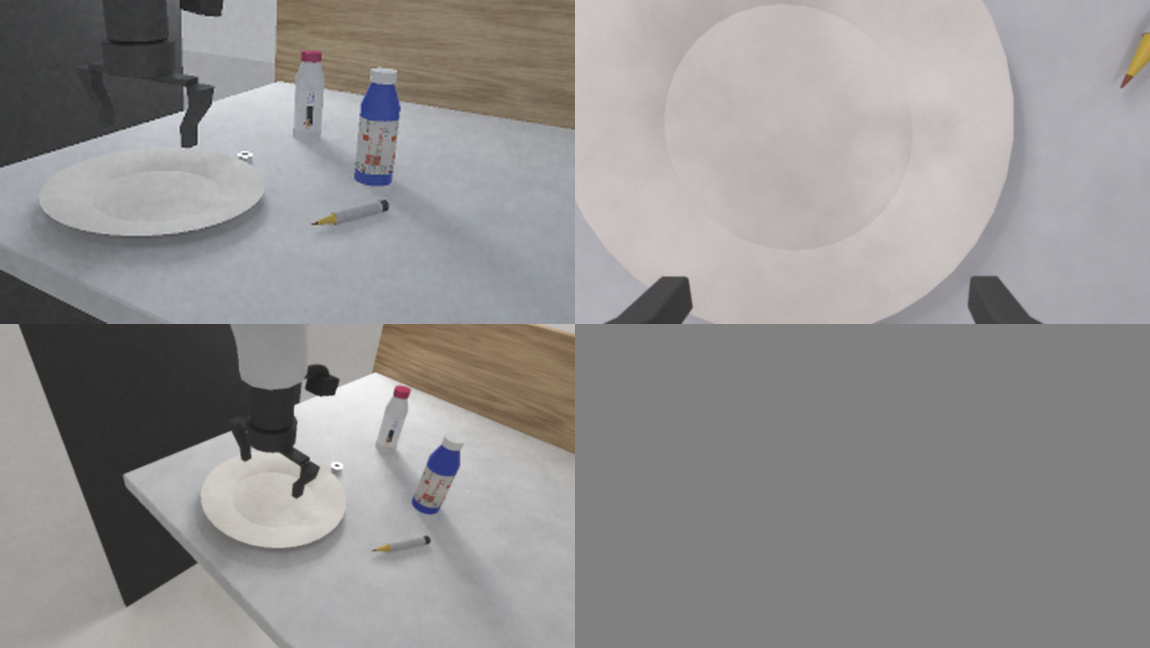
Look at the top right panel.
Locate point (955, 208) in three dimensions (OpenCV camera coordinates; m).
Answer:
(0.051, 0.025, 0.192)

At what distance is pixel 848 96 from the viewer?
186 millimetres

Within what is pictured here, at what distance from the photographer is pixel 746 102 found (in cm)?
18.7

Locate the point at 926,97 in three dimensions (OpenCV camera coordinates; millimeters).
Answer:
(33, -34, 184)

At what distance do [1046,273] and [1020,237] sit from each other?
0.030 metres

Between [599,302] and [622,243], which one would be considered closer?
[622,243]

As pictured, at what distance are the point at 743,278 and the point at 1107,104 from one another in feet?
0.748

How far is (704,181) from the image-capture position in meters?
0.197

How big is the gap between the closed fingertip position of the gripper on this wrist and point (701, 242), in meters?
0.115

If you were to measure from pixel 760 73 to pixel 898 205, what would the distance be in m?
0.104

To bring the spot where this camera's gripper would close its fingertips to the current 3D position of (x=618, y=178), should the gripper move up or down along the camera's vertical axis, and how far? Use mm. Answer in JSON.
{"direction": "up", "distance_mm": 36}

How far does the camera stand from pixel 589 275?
0.703 feet

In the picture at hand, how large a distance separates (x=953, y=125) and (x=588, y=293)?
0.798 feet

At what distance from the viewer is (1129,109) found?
19.3cm

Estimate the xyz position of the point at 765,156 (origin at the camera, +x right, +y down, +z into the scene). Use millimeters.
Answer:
(-54, -3, 194)

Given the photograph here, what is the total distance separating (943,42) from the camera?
0.567ft

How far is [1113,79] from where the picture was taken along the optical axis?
18.9 cm

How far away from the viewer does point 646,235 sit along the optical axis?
0.640 ft

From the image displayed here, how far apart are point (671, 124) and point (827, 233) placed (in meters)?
0.105

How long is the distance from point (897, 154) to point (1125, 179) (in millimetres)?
134

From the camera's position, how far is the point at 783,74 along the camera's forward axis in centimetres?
18.4

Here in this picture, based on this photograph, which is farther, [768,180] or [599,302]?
[599,302]

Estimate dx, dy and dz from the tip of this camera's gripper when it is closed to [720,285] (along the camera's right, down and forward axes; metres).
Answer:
(-0.072, 0.027, 0.083)

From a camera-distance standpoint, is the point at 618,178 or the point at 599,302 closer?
the point at 618,178
